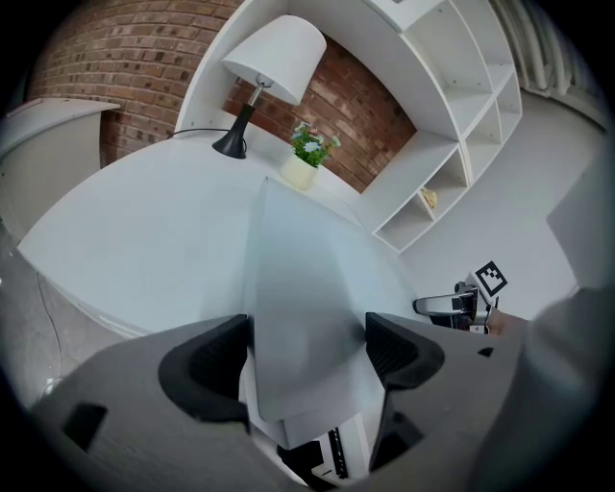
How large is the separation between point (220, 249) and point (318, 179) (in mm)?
543

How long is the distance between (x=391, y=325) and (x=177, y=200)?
0.862 ft

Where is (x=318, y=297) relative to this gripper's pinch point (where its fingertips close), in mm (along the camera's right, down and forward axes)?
(1, -12, 1)

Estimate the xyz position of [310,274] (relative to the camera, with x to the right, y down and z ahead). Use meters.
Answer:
(0.003, 0.024, 0.119)

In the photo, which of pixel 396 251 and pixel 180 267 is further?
pixel 396 251

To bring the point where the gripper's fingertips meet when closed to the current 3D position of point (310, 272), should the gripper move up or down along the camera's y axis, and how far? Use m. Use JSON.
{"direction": "up", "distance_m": 0.031}

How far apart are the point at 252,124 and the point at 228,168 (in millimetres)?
287

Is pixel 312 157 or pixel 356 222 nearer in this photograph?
pixel 312 157

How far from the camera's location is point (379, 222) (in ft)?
1.78

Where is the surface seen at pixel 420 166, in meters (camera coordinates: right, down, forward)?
(0.433, -0.303, 0.432)

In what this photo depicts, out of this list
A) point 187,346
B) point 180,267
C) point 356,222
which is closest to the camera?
point 187,346

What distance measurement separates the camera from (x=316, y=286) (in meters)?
0.12

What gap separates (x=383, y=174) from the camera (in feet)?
1.91

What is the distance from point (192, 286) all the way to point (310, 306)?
0.11 metres

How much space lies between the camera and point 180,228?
0.430ft

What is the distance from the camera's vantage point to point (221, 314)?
108 mm

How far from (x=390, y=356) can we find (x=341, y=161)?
2.417 ft

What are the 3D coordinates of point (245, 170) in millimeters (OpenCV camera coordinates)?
(-149, -180, 310)

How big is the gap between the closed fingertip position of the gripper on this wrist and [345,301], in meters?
0.03

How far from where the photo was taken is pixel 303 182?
415mm

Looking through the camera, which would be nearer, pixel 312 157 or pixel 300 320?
pixel 300 320

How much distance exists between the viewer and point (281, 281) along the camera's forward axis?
104 millimetres

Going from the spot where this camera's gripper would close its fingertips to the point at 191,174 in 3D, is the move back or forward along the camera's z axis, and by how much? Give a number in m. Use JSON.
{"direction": "forward", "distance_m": 0.083}

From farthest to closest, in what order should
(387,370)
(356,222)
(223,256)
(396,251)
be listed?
(396,251) > (356,222) > (223,256) > (387,370)

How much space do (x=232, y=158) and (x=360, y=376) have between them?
469 mm

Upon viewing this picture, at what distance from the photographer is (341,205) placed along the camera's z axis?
24.05 inches

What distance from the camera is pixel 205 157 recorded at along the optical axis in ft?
0.82
